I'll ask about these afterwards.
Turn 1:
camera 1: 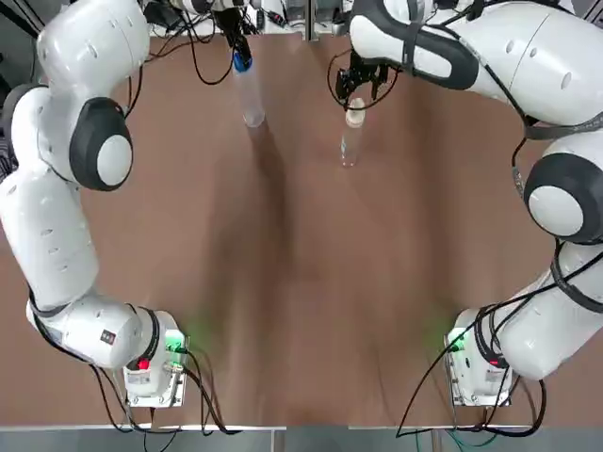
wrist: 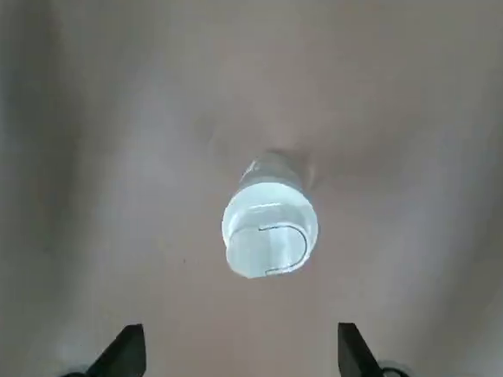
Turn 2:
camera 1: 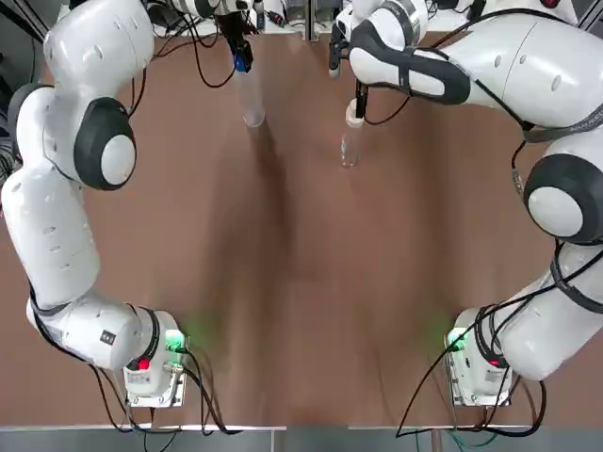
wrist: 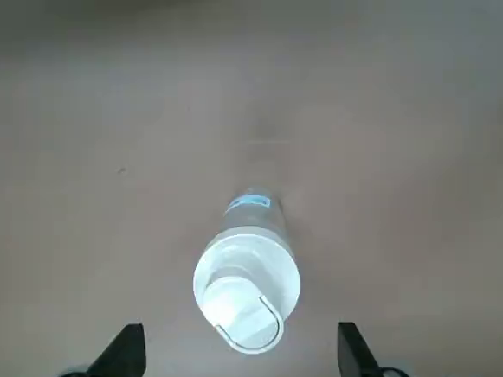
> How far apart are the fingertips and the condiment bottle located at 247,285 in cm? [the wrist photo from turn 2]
2.0 cm
